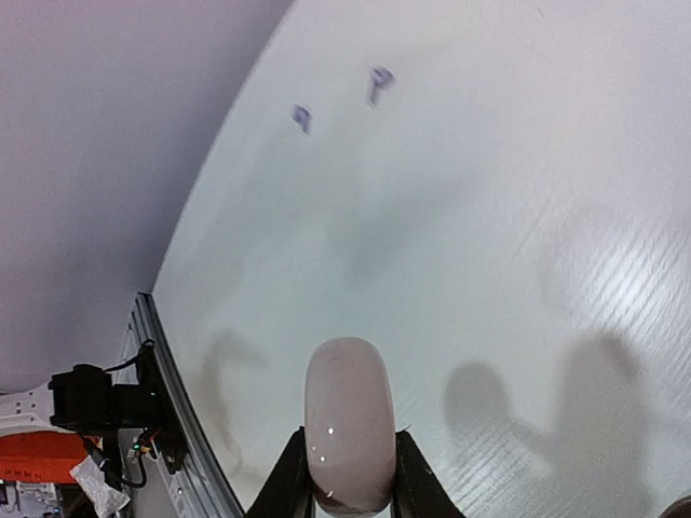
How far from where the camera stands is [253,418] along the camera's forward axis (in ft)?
1.008

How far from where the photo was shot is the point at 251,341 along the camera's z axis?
0.327 meters

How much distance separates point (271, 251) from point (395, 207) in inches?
5.27

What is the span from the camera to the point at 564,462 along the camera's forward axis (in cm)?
14.3

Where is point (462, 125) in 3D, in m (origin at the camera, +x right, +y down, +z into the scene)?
(0.075, -0.086, 0.221)

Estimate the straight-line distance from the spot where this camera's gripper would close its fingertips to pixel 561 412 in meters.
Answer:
0.123

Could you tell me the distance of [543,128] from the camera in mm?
183

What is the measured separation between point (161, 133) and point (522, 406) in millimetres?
543

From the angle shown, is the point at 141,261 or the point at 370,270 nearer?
the point at 370,270

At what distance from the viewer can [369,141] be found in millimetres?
272

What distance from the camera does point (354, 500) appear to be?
7.0cm

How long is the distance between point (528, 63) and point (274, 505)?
0.254 metres

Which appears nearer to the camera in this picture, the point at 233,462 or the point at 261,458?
the point at 261,458

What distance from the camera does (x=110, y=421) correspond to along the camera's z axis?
1.164 ft

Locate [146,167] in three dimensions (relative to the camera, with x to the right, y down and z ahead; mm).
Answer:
(-301, -135, 487)

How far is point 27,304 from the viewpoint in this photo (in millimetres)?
453

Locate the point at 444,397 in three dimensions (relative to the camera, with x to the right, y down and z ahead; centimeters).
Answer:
(5.6, 8.0, 19.7)

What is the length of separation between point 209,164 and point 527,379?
0.447 m

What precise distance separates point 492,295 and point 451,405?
0.067 m

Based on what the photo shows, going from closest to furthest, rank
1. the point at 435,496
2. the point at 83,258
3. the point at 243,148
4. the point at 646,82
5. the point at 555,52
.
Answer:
the point at 435,496, the point at 646,82, the point at 555,52, the point at 243,148, the point at 83,258

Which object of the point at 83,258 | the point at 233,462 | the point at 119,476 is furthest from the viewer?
the point at 119,476

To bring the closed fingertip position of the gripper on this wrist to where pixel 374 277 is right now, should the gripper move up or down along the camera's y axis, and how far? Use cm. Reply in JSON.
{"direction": "up", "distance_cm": 3.9}

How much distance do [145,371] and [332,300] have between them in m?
0.380

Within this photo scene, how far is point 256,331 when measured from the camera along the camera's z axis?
0.324 m

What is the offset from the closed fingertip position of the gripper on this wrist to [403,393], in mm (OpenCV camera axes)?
(33, 31, 122)

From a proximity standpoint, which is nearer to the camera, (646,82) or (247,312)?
(646,82)

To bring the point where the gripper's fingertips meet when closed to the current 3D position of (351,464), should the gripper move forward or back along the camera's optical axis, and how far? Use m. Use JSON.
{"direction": "back", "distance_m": 0.021}
